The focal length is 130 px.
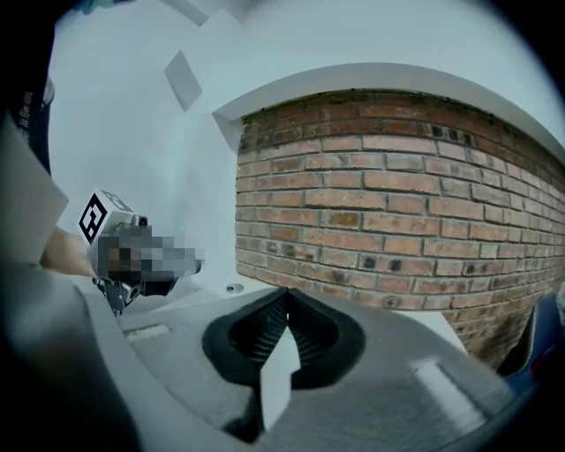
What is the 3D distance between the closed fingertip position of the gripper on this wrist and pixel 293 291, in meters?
0.016

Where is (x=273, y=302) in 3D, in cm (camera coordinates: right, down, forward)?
(-0.8, 5.4, 8.4)

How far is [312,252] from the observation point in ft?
1.381

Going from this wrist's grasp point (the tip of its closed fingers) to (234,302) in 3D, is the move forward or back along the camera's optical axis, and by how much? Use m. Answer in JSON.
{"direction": "back", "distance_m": 0.033}

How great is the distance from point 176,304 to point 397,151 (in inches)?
32.63

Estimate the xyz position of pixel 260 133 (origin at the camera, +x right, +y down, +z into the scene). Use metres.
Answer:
(-0.101, -0.367, 0.480)

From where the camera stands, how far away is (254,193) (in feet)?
1.651

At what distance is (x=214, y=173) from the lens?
46.1cm

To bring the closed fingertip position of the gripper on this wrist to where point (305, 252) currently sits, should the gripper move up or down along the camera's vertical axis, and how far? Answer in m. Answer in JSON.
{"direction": "down", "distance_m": 0.043}

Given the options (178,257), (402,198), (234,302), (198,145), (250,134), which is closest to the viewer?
(234,302)

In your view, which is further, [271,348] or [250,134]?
[250,134]

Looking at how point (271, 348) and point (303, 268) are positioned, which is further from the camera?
point (303, 268)

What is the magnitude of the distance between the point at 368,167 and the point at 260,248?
45.7 cm

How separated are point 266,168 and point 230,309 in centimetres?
48.8

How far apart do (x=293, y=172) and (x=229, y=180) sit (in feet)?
0.900

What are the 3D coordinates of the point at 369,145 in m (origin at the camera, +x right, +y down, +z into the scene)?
(0.250, -0.234, 0.326)

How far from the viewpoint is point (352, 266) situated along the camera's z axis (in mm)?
369

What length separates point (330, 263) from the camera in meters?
0.397

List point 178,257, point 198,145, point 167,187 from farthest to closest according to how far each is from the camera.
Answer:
point 198,145
point 167,187
point 178,257

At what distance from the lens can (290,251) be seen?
17.81 inches

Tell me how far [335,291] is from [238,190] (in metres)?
0.534

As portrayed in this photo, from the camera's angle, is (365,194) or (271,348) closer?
(271,348)

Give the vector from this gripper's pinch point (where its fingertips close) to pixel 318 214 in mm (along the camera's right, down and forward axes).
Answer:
(109, -81, 301)

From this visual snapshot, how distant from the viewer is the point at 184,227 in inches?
15.22

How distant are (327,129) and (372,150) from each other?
6.24 inches

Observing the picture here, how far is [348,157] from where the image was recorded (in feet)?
1.169

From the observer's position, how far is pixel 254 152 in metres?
0.497
